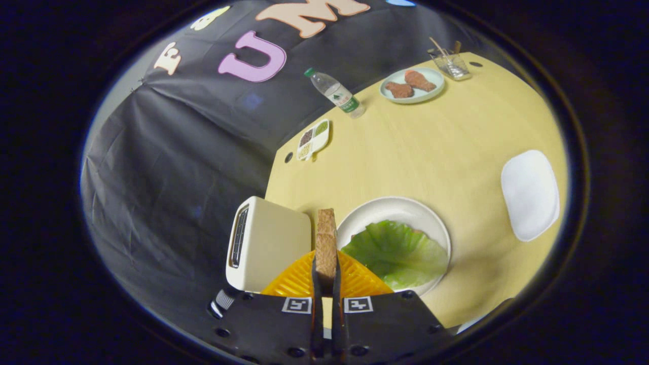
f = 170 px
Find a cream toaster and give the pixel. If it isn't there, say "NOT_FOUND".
[266, 243]
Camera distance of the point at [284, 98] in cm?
67.3 centimetres
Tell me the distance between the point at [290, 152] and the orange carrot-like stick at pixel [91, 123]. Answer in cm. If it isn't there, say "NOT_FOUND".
NOT_FOUND
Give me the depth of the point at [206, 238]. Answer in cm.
64.8 centimetres
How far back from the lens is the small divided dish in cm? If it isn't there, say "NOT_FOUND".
56.7 centimetres
